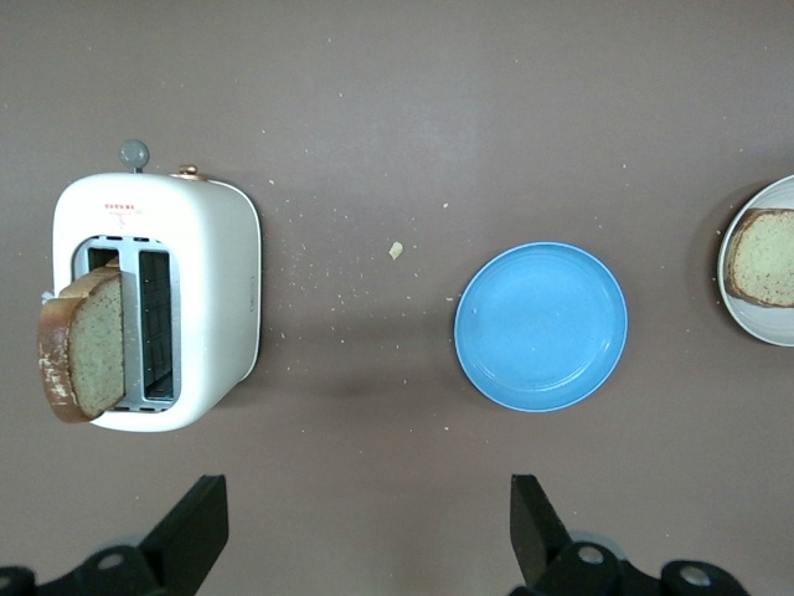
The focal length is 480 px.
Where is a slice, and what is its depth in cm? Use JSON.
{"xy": [81, 335], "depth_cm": 34.3}
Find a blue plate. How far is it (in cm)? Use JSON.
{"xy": [541, 322], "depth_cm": 56.4}
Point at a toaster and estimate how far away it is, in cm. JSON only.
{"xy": [182, 235], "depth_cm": 38.7}
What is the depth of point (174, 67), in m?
0.514
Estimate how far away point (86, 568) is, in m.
0.102
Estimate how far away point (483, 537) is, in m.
0.619
